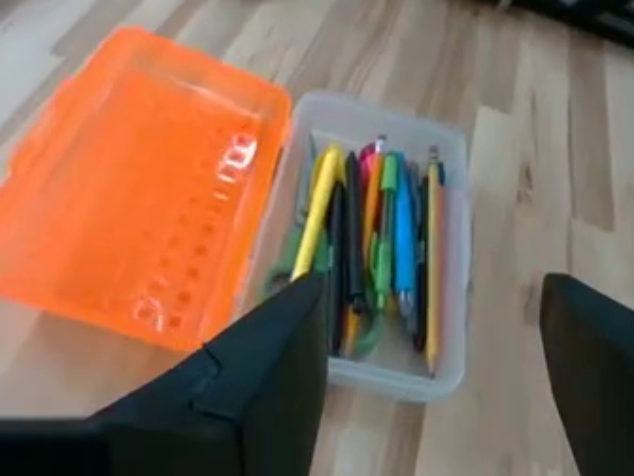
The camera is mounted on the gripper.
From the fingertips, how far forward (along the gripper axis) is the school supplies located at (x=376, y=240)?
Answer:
The forward distance from the fingertips along the approach axis to the school supplies located at (x=376, y=240) is 274 millimeters.
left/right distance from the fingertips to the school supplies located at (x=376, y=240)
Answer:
To line the gripper up with the school supplies located at (x=376, y=240), it needs to move 19 millimeters left.
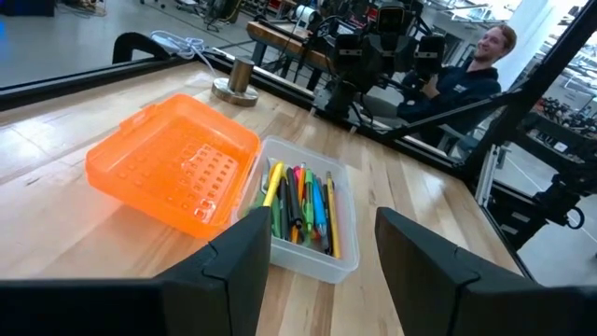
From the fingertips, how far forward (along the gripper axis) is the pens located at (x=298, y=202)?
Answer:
The forward distance from the fingertips along the approach axis to the pens located at (x=298, y=202) is 228 millimeters.
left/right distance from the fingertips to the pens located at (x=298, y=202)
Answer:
To line the gripper up with the pens located at (x=298, y=202), it needs to move 13 millimeters left.
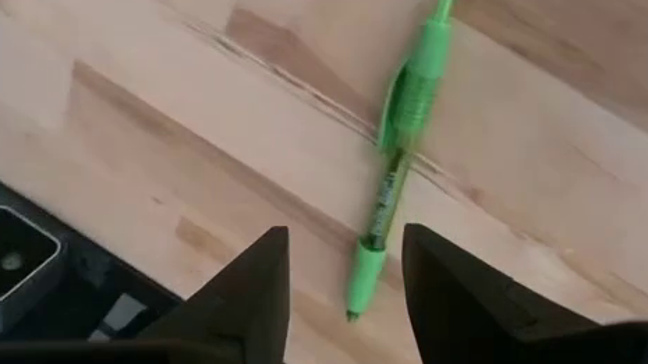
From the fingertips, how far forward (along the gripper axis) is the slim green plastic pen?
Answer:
The forward distance from the fingertips along the approach axis to the slim green plastic pen is 53 millimeters.
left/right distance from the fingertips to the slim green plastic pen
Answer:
To line the gripper up with the slim green plastic pen, it needs to move 23 millimeters right.
